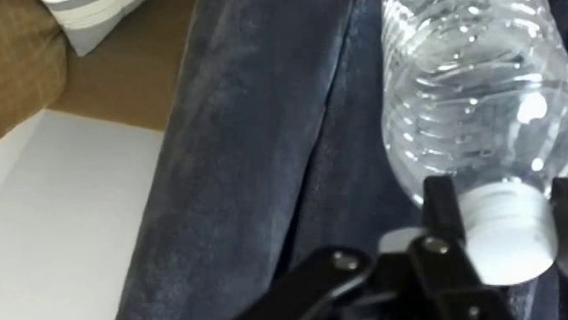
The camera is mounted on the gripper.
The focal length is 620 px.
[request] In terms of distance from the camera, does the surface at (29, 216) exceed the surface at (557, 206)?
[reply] Yes.
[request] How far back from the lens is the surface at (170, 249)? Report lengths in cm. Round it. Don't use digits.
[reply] Twenty-five centimetres.
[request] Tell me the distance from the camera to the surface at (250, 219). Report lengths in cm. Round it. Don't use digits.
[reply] Twenty-five centimetres.
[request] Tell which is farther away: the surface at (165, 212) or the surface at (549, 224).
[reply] The surface at (165, 212).
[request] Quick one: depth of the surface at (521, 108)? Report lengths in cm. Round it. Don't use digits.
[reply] Sixteen centimetres.
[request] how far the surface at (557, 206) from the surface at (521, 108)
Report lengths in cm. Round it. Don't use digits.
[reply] Three centimetres.
